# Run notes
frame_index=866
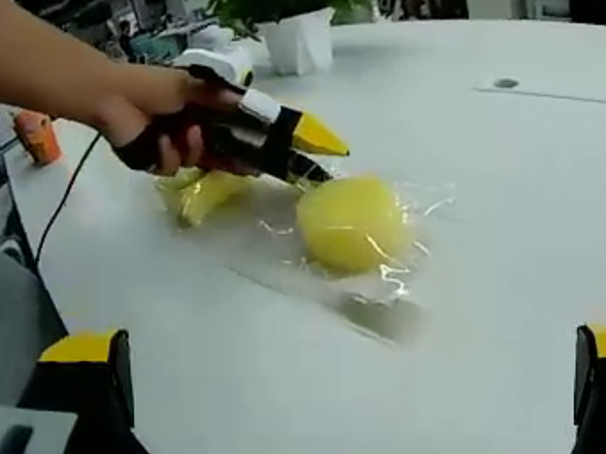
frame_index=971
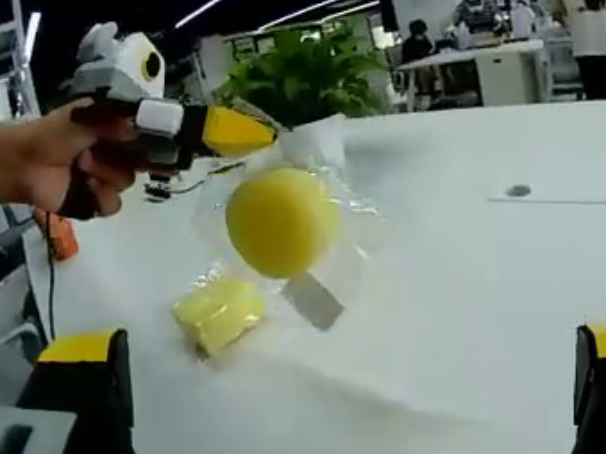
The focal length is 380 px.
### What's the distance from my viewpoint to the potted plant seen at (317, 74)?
711 millimeters

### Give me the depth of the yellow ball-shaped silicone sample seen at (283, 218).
249 millimeters

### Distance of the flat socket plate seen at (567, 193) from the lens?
438 millimeters

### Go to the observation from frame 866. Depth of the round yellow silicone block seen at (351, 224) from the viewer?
256 millimeters

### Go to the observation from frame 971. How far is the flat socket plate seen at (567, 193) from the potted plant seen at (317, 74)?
519 millimeters

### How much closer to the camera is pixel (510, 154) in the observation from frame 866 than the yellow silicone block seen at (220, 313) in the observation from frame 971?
59 millimeters

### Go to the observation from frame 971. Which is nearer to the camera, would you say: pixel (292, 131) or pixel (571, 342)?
pixel (571, 342)

